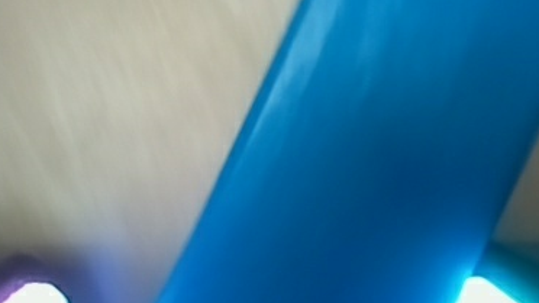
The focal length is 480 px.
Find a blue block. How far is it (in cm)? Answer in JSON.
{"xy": [374, 152], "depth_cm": 5.2}
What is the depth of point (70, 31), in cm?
6.9
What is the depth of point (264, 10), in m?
0.065
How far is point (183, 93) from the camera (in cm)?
6.6
